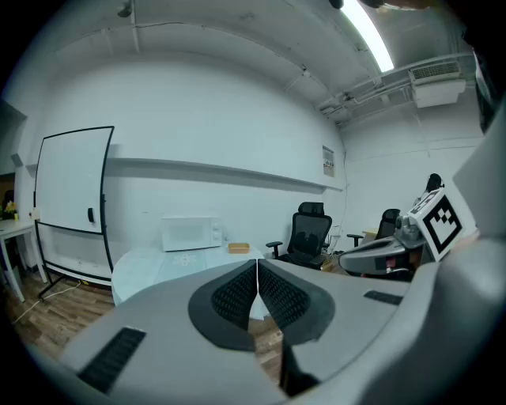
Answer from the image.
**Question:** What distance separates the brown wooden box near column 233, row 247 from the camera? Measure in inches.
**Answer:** 36.1 inches.

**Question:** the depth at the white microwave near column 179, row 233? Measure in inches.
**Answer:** 29.6 inches.

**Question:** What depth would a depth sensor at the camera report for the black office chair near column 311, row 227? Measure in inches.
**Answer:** 53.3 inches.

